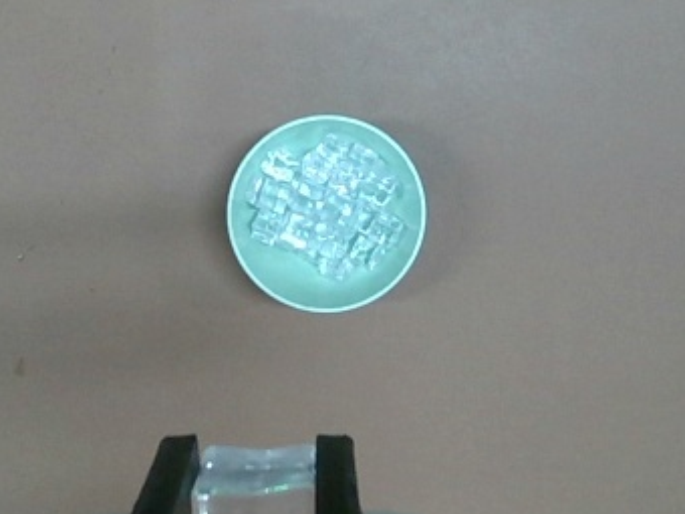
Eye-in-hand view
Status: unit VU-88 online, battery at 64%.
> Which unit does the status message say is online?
VU-88
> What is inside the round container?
Clear, ice-like cubes
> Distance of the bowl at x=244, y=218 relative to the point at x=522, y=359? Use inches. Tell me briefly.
Roughly 9.5 in in a straight line.
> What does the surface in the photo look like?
A plain, brownish-grey flat surface
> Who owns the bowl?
The photo can't tell us that
